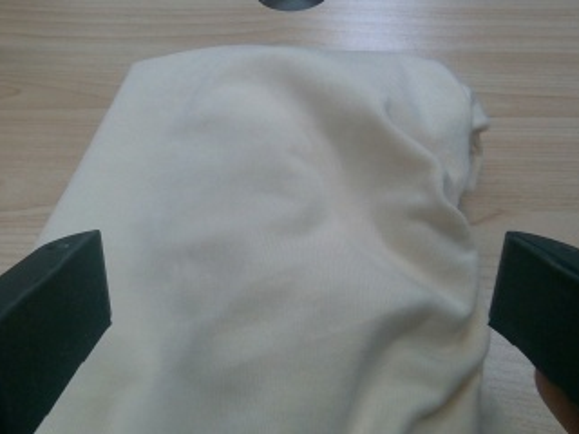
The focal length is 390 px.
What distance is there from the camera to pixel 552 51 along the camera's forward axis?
21.9 centimetres

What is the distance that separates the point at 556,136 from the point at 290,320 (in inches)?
6.46

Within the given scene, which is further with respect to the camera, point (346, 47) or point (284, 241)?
point (346, 47)

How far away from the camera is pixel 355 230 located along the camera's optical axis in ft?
0.414

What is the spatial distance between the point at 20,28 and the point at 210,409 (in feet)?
0.898

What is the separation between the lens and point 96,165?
0.547ft

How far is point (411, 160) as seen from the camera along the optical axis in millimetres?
125

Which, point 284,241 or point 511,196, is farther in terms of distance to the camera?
point 511,196

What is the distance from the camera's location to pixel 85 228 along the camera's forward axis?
0.151m

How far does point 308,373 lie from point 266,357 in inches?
0.44

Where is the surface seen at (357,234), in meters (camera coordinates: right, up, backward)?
(0.021, -0.005, -0.126)

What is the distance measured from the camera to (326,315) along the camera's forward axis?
106 mm

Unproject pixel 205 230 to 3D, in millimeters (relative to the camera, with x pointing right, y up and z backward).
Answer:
(-28, -4, -127)

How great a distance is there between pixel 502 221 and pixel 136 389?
0.501ft

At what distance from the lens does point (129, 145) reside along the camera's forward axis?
168mm

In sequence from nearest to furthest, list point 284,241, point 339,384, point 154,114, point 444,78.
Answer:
point 339,384 < point 284,241 < point 444,78 < point 154,114

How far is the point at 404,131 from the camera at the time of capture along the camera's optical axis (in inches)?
5.15
